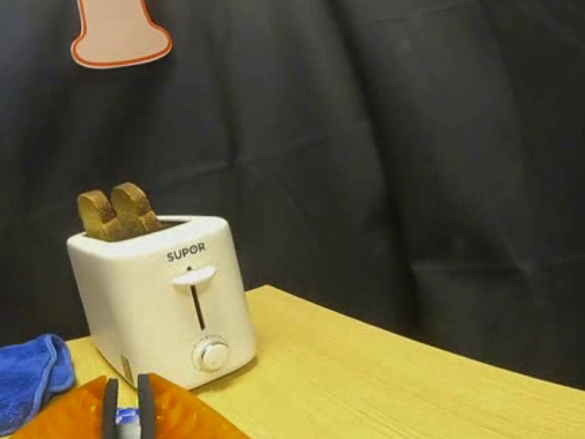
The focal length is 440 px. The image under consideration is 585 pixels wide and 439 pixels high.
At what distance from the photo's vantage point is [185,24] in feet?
1.920

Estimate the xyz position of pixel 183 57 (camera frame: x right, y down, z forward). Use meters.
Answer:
(-0.147, -0.271, 0.583)

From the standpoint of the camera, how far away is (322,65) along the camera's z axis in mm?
627

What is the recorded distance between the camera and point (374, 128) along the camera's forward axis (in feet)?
2.112

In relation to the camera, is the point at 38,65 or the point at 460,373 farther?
the point at 38,65

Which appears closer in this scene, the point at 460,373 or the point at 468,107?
the point at 460,373

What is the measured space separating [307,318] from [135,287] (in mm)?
213

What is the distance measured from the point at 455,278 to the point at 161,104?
0.501 m

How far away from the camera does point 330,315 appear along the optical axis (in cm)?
45.6

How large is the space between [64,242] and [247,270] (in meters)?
0.266

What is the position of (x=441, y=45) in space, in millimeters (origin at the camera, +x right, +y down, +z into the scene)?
(231, -256, 544)

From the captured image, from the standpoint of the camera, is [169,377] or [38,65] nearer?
[169,377]

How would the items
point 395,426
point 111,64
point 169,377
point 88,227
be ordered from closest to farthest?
point 395,426 < point 169,377 < point 88,227 < point 111,64

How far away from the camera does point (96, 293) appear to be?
14.09 inches

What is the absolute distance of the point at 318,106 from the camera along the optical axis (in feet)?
2.087

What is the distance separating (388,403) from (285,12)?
61.5cm

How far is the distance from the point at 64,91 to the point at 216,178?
256 mm

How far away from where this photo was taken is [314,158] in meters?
0.644

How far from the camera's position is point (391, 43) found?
22.93 inches

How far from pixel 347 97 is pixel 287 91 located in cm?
9.4

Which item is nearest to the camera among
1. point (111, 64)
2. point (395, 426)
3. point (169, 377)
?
point (395, 426)

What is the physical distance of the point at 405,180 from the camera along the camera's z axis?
2.047 ft

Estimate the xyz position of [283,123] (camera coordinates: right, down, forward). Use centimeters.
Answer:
(-0.9, -15.9, 63.5)
